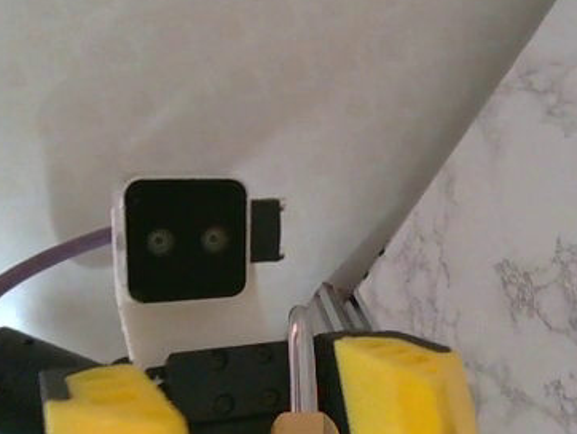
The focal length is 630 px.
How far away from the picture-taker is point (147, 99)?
609mm

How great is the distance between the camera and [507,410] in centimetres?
37.6

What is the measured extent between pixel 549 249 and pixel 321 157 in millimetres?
292

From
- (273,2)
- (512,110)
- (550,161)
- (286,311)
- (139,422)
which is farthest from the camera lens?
(286,311)

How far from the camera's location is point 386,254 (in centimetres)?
61.1

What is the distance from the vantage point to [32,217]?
24.93 inches

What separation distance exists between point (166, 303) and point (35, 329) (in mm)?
515

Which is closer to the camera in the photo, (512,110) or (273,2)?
(512,110)

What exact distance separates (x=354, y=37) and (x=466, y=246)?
240 millimetres

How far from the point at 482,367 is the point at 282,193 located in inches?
12.32

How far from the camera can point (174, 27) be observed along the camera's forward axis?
59.0 centimetres

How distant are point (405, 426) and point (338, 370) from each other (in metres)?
0.04

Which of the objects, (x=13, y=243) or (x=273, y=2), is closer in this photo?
(x=273, y=2)

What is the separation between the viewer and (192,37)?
596 millimetres

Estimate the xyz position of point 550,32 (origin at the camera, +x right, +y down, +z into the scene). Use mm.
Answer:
(223, -155, 547)

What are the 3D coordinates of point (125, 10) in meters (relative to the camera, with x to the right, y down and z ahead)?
(-0.144, -0.181, 0.577)

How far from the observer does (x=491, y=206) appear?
0.50 meters

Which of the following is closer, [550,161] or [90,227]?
[550,161]

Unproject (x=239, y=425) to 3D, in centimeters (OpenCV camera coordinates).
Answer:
(-1.6, 6.7, 19.7)

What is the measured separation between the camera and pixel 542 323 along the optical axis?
38.8 cm

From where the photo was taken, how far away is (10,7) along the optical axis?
1.837ft

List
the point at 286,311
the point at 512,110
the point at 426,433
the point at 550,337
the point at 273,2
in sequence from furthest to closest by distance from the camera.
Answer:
the point at 286,311 > the point at 273,2 > the point at 512,110 > the point at 550,337 > the point at 426,433

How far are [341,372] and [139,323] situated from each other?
0.07 metres
